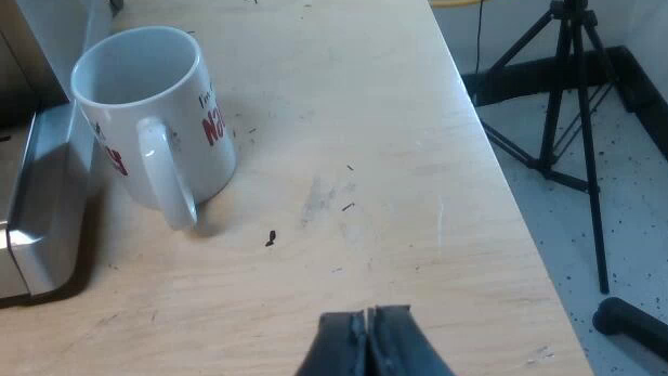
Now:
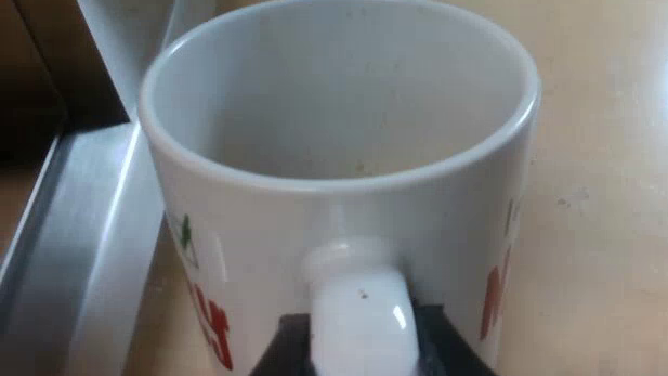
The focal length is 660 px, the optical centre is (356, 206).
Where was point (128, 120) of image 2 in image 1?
[69, 101]
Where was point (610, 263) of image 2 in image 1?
[322, 140]
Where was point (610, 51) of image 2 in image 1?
[330, 44]
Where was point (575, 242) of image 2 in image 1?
[306, 133]
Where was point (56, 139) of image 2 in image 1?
[35, 114]
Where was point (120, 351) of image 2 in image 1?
[83, 201]
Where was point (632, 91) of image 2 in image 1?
[340, 62]
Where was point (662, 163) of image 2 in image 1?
[351, 93]
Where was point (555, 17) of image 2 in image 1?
[303, 30]
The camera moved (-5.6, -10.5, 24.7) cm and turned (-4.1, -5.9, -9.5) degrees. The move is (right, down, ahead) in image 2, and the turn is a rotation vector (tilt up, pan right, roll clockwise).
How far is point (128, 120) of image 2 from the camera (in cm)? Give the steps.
Match in image 1: (69, 101)
Lens distortion: small
Corrected for the turn = (69, 101) rotated by (4.1, 5.9, 9.5) degrees = (167, 17)
Shift in y = 17 − 120 = -103 px
Pixels from centre = 17 − 206 = -189 px
Depth = (focal length × move down − pixels from centre × move ahead) ÷ shift = (660 × (-10.5) − (-189) × 24.7) ÷ (-103) = (-6930 − (-4668.3)) ÷ (-103) = -2261.7 ÷ (-103) = 22.0 cm
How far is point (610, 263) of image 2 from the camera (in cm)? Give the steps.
Match in image 1: (322, 140)
Lens distortion: small
Corrected for the turn = (322, 140) rotated by (4.1, 5.9, 9.5) degrees = (405, 93)
Shift in x = 405 − 610 = -205 px
Pixels from centre = 405 − 356 = 49 px
Depth = (focal length × move right − pixels from centre × move ahead) ÷ shift = (660 × (-5.6) − 49 × 24.7) ÷ (-205) = (-3696 − 1210.3) ÷ (-205) = -4906.3 ÷ (-205) = 23.9 cm
